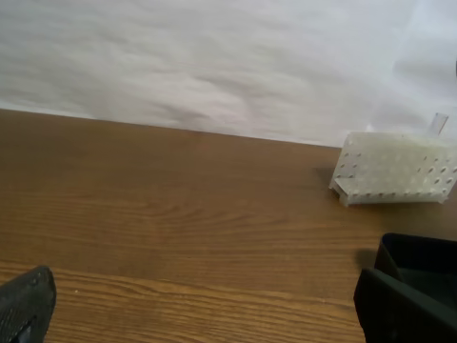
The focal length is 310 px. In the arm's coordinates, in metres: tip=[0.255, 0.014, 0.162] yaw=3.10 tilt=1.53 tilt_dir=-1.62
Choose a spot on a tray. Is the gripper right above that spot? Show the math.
Tray: pixel (447, 276)
Where the gripper would land: below the picture
Offset right in the picture ≈ 0.280 m
Offset up in the picture ≈ 0.193 m
Picture right, in the arm's axes = (cos(yaw), sin(yaw)) = (cos(3.10), sin(3.10)) = (-0.999, 0.042)
Picture up, in the arm's axes = (-sin(yaw), cos(yaw)) = (-0.042, -0.999)
Move = offset right × picture right + offset up × picture up = 0.280 × (-0.999, 0.042) + 0.193 × (-0.042, -0.999) = (-0.288, -0.181) m
Target = tip + move = (0.255, 0.014) + (-0.288, -0.181) = (-0.033, -0.167) m
Distance to move = √((-0.288)² + (-0.181)²) = 0.340 m
Lined up (within 0.02 m)? 0.340 ≥ 0.02, so no
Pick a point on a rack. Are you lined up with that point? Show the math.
Rack: pixel (395, 169)
Where the gripper would land: below the picture
Offset right in the picture ≈ 0.266 m
Offset up in the picture ≈ 0.335 m
Picture right, in the arm's axes = (cos(yaw), sin(yaw)) = (cos(3.10), sin(3.10)) = (-0.999, 0.042)
Picture up, in the arm's axes = (-sin(yaw), cos(yaw)) = (-0.042, -0.999)
Move = offset right × picture right + offset up × picture up = 0.266 × (-0.999, 0.042) + 0.335 × (-0.042, -0.999) = (-0.280, -0.323) m
Target = tip + move = (0.255, 0.014) + (-0.280, -0.323) = (-0.025, -0.309) m
Distance to move = √((-0.280)² + (-0.323)²) = 0.427 m
Lined up (within 0.02 m)? 0.427 ≥ 0.02, so no
